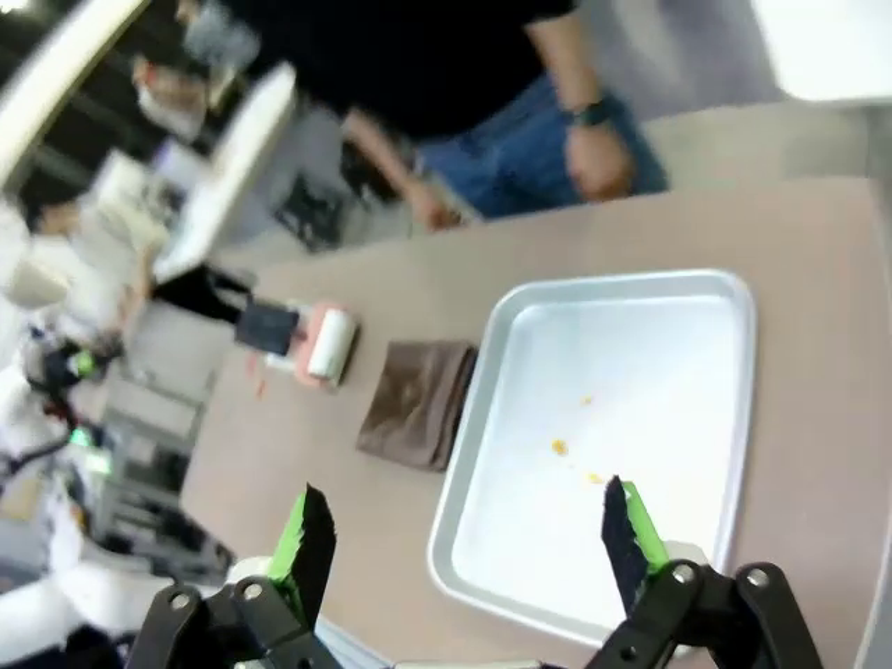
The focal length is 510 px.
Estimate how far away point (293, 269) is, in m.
1.036
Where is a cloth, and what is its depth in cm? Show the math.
Pixel: (410, 425)
Endpoints: (400, 463), (431, 343)
Size in pixels = √((431 - 400)² + (463 - 343)²) = 124 px
Physical size ≈ 15.7 cm
Distance = focal length · physical size / size in pixels = 510 · 15.7 / 124 = 64.6 cm
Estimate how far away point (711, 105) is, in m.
1.507
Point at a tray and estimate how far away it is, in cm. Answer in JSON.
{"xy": [623, 372], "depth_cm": 48.3}
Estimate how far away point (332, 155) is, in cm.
285.5
